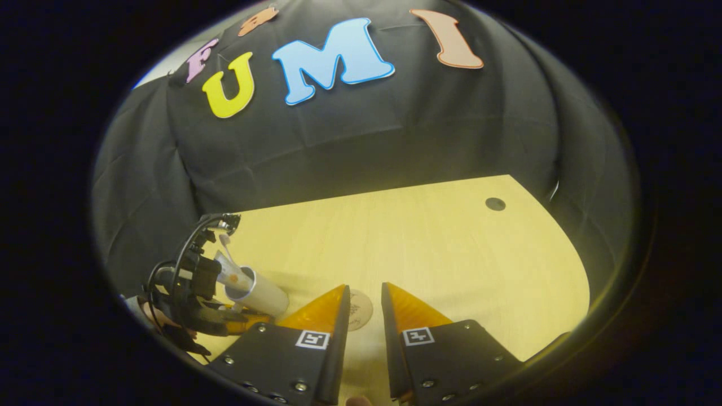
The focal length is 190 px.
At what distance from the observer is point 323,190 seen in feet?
2.132

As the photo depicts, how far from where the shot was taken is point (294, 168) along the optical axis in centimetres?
62.1

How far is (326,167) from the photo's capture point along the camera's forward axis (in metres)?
0.589

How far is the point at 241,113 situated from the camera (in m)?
0.509

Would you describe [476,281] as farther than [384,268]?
No

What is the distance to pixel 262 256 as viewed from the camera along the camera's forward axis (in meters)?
0.397

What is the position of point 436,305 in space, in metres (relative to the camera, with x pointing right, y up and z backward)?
(0.111, -0.163, -0.217)

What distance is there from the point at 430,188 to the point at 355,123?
11.93 inches

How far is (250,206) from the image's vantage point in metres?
0.760

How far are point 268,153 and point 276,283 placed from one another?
536mm

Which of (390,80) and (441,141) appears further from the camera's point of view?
(441,141)

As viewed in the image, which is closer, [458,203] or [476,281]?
[476,281]

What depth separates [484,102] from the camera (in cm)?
33.5

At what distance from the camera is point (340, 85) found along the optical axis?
411mm

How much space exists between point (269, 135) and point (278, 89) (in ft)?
0.659

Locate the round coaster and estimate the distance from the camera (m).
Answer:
(360, 309), 0.239 m

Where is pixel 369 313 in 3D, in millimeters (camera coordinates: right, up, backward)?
(13, -180, -231)

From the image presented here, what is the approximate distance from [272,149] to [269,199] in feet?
0.854
